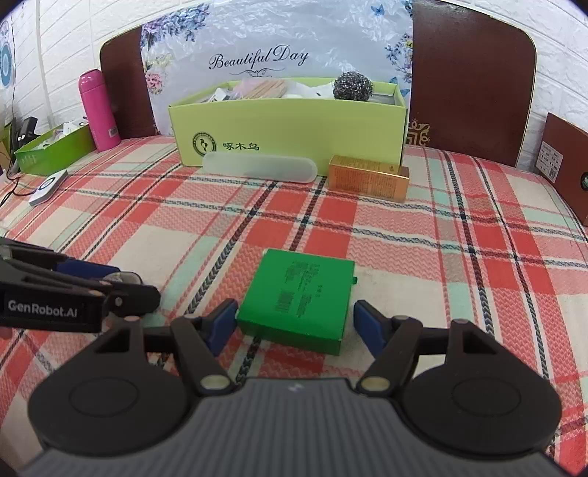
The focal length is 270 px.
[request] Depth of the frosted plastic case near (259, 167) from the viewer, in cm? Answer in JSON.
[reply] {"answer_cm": 29.6}
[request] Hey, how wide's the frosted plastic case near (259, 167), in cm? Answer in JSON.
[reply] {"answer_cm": 2.8}
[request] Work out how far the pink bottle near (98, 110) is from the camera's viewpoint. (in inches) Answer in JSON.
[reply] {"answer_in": 17.2}
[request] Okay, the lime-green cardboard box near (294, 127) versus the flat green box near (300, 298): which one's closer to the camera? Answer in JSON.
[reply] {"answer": "flat green box"}
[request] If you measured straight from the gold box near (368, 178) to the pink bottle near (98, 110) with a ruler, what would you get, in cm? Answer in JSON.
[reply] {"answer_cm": 57.6}
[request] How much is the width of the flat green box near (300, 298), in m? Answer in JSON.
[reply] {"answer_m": 0.055}
